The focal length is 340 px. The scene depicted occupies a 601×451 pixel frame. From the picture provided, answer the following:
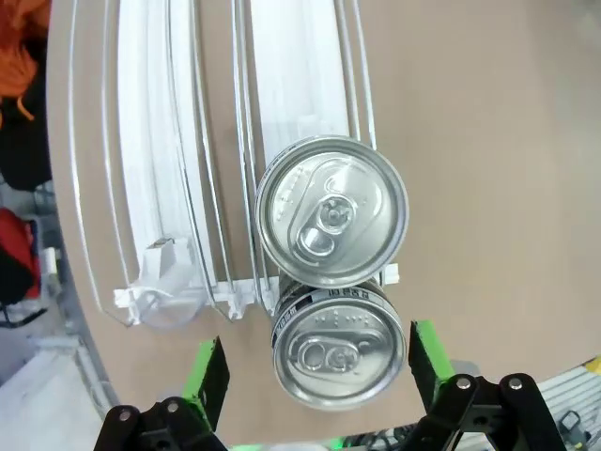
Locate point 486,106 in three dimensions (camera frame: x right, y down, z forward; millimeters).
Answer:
(161, -108, 252)

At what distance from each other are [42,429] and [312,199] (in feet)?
5.062

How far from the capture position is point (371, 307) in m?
0.128

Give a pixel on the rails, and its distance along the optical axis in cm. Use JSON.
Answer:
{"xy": [187, 141], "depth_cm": 25.0}

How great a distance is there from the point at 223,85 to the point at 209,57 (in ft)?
0.088

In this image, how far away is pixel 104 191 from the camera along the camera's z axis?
0.851ft

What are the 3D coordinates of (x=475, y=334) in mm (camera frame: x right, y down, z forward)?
(171, 102, 294)

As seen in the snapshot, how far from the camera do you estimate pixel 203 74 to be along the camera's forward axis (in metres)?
0.243

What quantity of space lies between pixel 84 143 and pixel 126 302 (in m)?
0.147

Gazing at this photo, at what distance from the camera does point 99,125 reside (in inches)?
9.77

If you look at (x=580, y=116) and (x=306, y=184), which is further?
(x=580, y=116)

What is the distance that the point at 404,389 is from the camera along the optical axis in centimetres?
30.4

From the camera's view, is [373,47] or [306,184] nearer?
[306,184]

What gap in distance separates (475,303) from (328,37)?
0.875 ft

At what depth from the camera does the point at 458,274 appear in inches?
11.05

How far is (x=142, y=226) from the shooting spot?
261mm

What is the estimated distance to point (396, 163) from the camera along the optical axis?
26.1cm

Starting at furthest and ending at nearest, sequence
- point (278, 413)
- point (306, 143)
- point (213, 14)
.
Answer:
point (278, 413) → point (213, 14) → point (306, 143)
